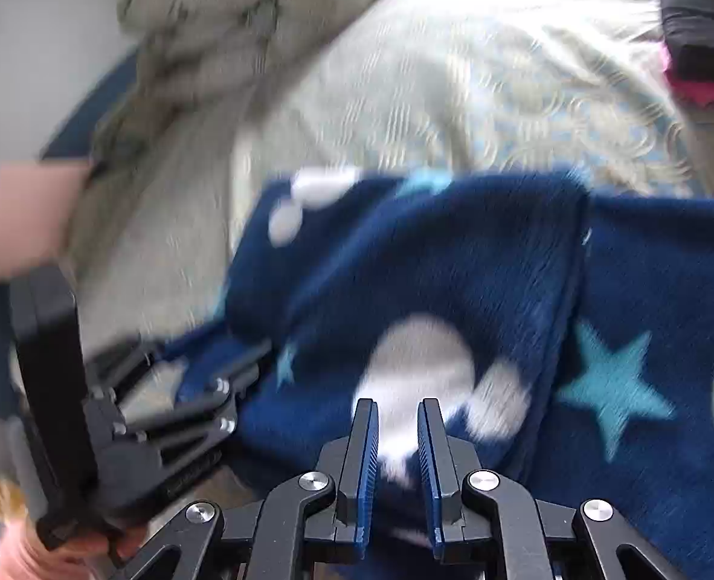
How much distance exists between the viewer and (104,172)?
94.0cm

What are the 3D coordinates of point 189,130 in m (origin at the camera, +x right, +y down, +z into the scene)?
(-0.397, -0.370, 0.751)

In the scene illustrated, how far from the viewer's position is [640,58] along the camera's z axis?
22.9 cm

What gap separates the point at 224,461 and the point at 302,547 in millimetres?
116

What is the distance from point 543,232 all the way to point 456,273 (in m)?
0.044

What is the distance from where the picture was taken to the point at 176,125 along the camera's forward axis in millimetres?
850

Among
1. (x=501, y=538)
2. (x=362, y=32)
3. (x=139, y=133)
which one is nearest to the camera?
(x=501, y=538)

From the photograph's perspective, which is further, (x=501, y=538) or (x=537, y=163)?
(x=537, y=163)

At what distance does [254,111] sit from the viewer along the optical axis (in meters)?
0.579

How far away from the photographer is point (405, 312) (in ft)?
0.552

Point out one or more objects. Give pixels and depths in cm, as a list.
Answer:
- pants (518, 325): 13.8 cm

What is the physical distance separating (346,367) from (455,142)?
0.217 meters

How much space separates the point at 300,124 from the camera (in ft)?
1.512

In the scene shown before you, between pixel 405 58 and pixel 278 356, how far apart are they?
416 mm

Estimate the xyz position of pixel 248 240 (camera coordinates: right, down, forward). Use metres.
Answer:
(-0.075, -0.035, 0.250)

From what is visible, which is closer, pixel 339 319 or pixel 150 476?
pixel 150 476

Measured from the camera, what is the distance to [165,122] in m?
0.898

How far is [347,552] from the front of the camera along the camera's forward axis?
0.214ft
